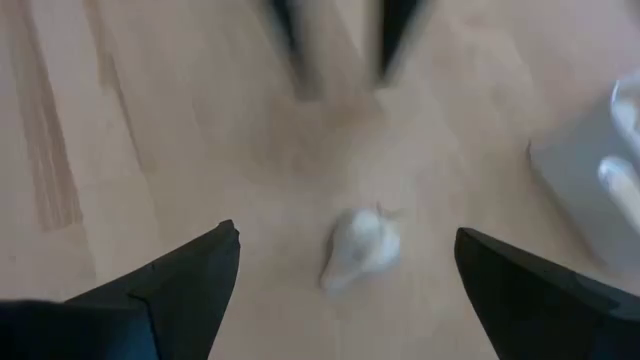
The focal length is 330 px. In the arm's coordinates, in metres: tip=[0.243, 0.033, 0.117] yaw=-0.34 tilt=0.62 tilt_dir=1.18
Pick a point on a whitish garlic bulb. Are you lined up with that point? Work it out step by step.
Whitish garlic bulb: at (365, 238)
Going straight down, the gripper lands at: (330, 254)
Offset right in the picture: about 0.020 m
Offset up in the picture: about 0.008 m
Picture right, in the arm's axes = (cos(yaw), sin(yaw)) = (cos(-0.34), sin(-0.34)) = (0.943, -0.333)
Picture up, in the arm's axes = (-sin(yaw), cos(yaw)) = (0.333, 0.943)
Move = offset right * picture right + offset up * picture up = 0.020 * (0.943, -0.333) + 0.008 * (0.333, 0.943) = (0.022, 0.001) m
Target = tip + move = (0.243, 0.033) + (0.022, 0.001) = (0.265, 0.034) m
Length of the move = sqrt(0.022^2 + 0.001^2) = 0.022 m
Lined up (within 0.02 m)? 0.022 >= 0.02, so no
